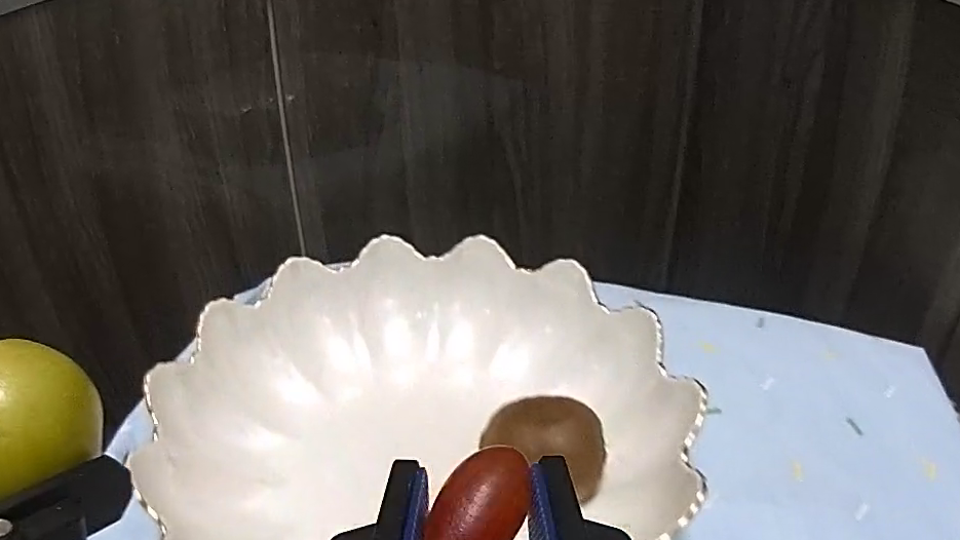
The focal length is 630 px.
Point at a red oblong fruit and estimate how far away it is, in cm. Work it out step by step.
Pixel: (480, 509)
Opposite edges: (439, 493), (513, 539)
Apparent size = √((513 - 439)² + (539 - 493)²) = 87 px
Real size ≈ 1.6 cm
Distance = focal length × real size / apparent size = 630 × 1.6 / 87 = 11.6 cm
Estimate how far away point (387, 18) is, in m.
0.500
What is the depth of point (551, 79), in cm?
59.1
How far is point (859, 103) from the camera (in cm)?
44.8
